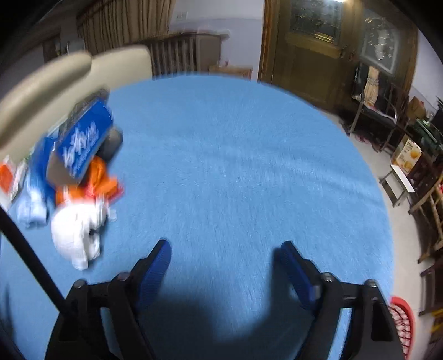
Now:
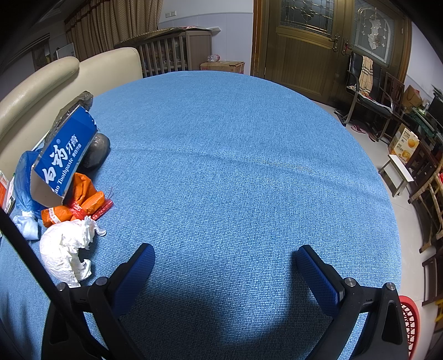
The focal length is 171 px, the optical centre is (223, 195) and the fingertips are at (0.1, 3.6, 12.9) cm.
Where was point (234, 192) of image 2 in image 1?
[237, 188]
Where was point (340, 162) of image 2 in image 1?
[337, 165]
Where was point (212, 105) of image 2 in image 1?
[219, 106]
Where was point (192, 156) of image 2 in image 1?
[200, 153]
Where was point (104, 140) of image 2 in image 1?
[118, 135]
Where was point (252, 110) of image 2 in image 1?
[257, 113]
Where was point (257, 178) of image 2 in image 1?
[258, 176]
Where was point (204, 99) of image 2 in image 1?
[213, 100]
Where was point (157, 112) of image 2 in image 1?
[168, 110]
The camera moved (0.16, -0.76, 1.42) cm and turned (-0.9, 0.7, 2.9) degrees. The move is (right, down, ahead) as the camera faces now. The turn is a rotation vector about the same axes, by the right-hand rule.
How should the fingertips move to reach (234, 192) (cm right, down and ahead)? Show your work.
In image 1: (237, 188)
Lens distortion: small
Without the rotation = (237, 188) rotated by (0.9, -0.7, -2.9) degrees = (234, 185)
Parallax in y = 185 - 192 = -7 px, too small to triangulate
Depth by eye ~ 14.3 cm
Right of the camera = (x - centre x) * depth / focal length = (234 - 223) * 14.3 / 171 = 0.9 cm
Down from the camera = (y - centre y) * depth / focal length = (192 - 195) * 14.3 / 171 = -0.3 cm
From the fingertips = (right, down, depth) - fingertips = (0.9, -0.3, 14.3) - (0.1, 3.6, 12.9) = (0.8, -3.9, 1.4) cm
Between the fingers? no
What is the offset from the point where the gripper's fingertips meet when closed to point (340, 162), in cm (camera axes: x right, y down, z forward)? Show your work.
In image 1: (337, 165)
Lens distortion: too large to triangulate
Depth by eye ~ 17.2 cm
Right of the camera ~ 14.5 cm
Down from the camera ~ -4.1 cm
From the fingertips = (right, down, depth) - fingertips = (14.5, -4.1, 17.2) - (0.1, 3.6, 12.9) = (14.4, -7.7, 4.3) cm
Between the fingers? no
